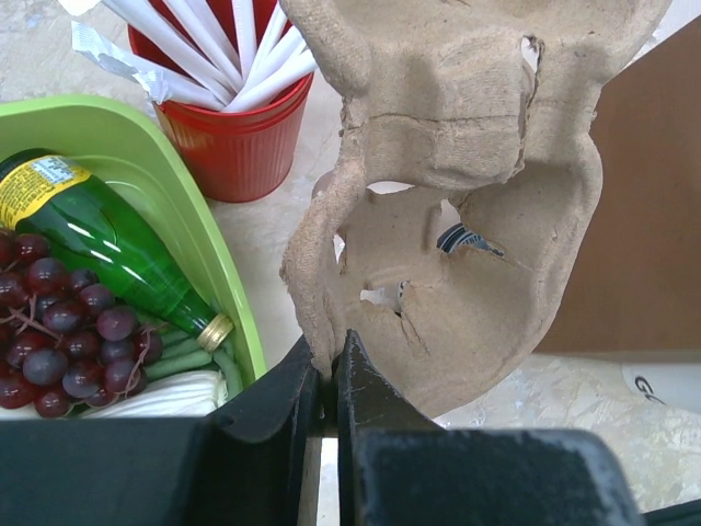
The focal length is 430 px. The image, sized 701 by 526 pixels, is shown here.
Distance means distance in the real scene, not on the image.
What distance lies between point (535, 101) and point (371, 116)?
0.153ft

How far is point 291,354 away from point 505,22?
0.10 meters

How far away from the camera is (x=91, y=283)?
270 mm

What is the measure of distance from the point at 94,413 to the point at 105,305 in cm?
7.7

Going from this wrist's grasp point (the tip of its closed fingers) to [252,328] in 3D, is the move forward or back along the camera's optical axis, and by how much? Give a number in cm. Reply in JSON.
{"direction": "forward", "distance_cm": 13.7}

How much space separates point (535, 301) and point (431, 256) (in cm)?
4.1

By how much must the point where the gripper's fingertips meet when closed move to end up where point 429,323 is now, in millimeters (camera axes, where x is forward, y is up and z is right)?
(14, 3, 36)

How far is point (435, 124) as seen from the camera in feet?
0.30

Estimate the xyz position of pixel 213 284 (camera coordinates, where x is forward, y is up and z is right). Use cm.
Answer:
(32.6, -1.4, -11.0)

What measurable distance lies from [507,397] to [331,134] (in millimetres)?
303

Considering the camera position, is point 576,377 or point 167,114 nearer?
point 167,114

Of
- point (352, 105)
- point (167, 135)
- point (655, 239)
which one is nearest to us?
point (352, 105)

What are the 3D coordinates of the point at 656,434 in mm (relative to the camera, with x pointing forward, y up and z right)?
(441, -175, 312)

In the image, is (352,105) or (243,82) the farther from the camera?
(243,82)

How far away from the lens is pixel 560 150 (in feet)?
0.38

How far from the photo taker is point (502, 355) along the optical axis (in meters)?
0.16

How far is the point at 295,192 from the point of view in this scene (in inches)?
15.39

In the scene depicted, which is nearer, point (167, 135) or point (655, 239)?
point (655, 239)

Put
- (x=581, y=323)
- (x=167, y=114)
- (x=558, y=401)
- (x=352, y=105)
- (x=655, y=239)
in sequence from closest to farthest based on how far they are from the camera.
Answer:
(x=352, y=105), (x=167, y=114), (x=655, y=239), (x=581, y=323), (x=558, y=401)

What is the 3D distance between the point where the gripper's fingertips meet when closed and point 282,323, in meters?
0.23

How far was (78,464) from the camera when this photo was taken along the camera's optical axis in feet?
0.10

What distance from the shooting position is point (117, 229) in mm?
294

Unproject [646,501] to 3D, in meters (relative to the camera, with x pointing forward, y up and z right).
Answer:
(0.426, -0.237, 0.291)

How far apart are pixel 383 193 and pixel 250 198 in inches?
9.65

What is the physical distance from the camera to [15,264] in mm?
253

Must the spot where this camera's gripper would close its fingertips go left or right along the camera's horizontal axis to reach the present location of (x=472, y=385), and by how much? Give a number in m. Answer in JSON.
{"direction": "right", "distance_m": 0.050}

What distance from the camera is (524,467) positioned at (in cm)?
3.1
